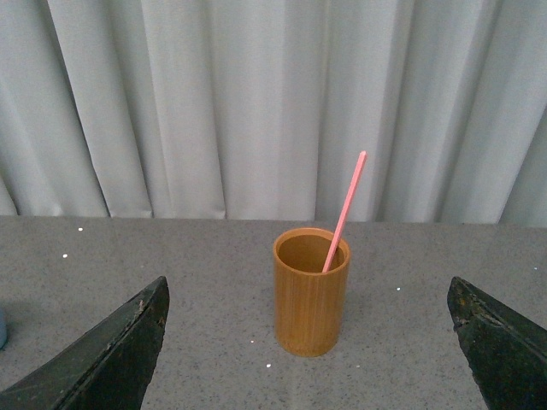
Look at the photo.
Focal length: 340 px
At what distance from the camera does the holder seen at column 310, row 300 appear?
about 34.8 centimeters
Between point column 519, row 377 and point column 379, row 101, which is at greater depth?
point column 379, row 101
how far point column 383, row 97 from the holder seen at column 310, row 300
about 35.3 centimeters
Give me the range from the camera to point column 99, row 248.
about 57.6 centimeters
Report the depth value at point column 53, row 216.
about 66.0 centimeters
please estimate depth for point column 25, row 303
about 47.0 centimeters
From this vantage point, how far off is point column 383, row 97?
about 53.3 centimeters
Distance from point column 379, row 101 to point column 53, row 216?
about 63.8 centimeters
